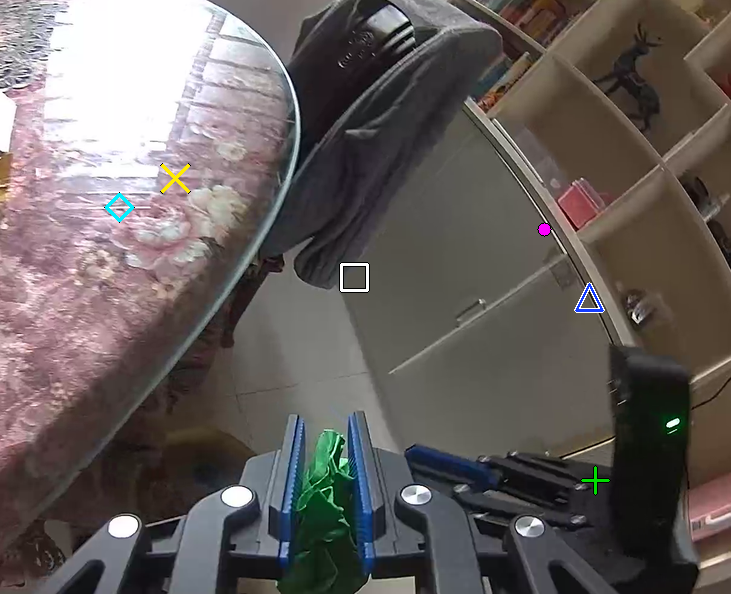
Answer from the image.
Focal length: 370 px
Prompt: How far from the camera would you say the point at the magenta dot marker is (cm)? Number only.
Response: 77

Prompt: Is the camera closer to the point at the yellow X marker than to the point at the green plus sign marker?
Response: no

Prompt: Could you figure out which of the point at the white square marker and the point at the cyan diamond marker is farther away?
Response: point at the white square marker

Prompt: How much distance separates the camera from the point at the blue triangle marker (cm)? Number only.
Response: 70

